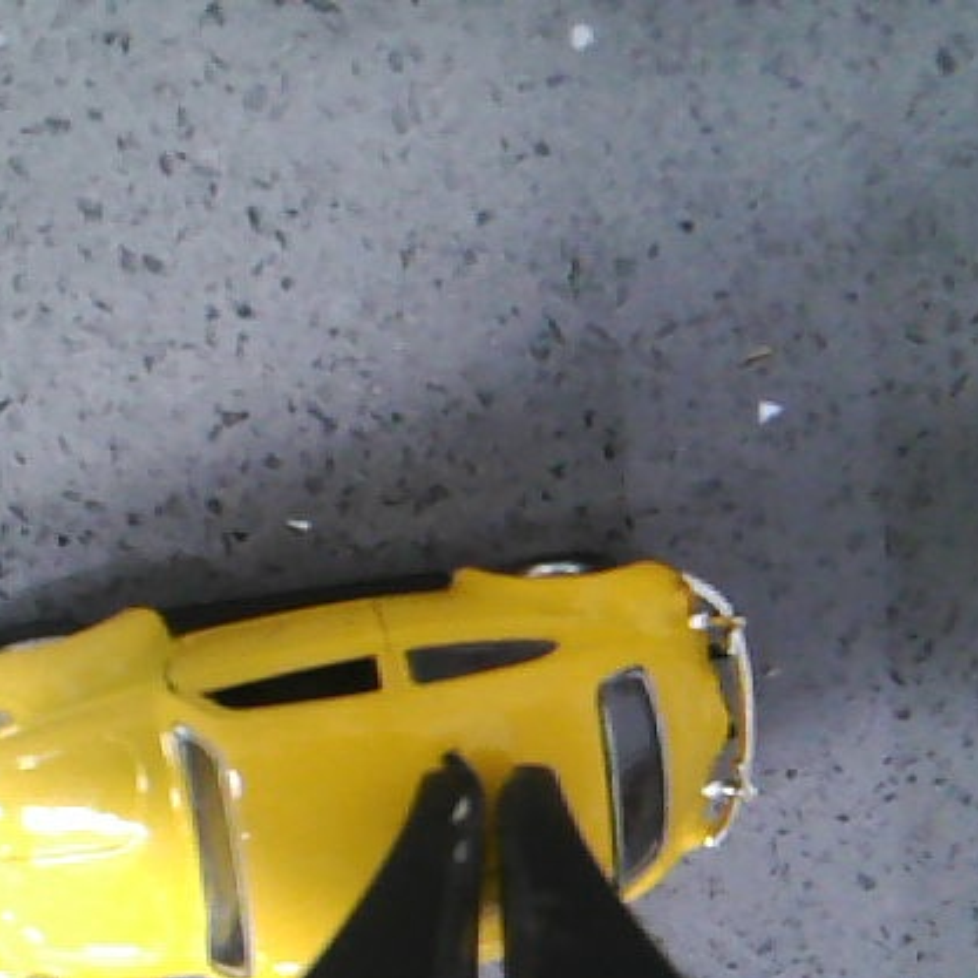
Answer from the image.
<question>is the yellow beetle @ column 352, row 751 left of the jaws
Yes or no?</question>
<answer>Yes.</answer>
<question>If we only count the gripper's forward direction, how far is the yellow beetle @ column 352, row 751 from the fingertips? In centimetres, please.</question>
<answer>The yellow beetle @ column 352, row 751: 1.0 centimetres.</answer>
